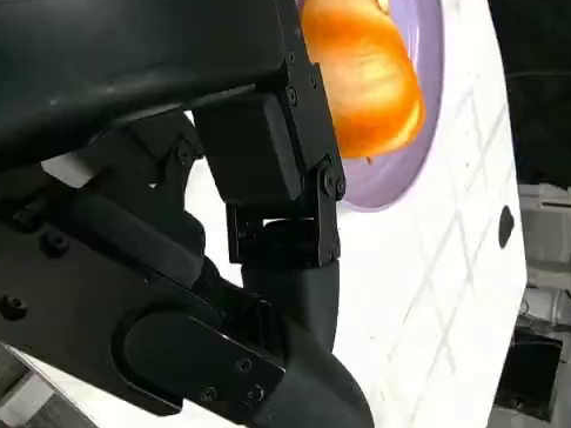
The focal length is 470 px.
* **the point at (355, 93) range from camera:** 8 in
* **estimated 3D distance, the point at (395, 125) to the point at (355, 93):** 1 in
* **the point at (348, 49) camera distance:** 8 in
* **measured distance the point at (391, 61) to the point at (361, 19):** 1 in
